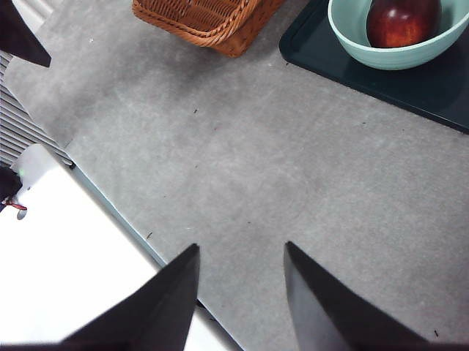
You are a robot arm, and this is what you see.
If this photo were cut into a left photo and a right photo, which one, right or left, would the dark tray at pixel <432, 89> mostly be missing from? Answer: left
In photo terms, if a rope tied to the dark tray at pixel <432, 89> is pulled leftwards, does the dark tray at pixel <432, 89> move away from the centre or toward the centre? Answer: toward the centre
